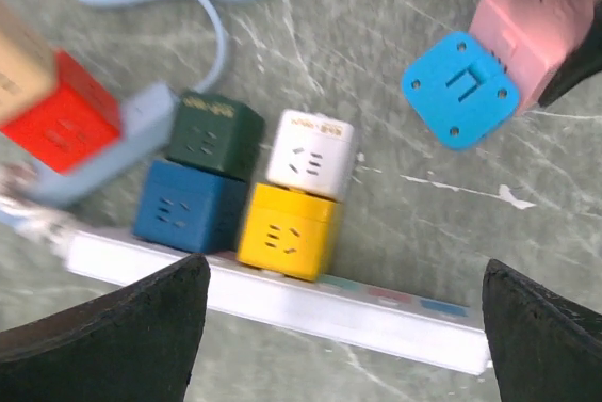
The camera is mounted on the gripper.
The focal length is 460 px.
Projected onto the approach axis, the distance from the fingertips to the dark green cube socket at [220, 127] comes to 18.7 cm.
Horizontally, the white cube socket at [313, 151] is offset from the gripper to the left.
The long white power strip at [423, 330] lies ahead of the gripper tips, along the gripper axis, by 5.0 cm.
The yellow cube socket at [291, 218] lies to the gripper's left.
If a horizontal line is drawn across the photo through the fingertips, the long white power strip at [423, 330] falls below it.
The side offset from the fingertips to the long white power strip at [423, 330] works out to 4.4 cm to the right.
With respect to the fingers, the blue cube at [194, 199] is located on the left.
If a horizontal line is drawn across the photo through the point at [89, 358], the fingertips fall above it.
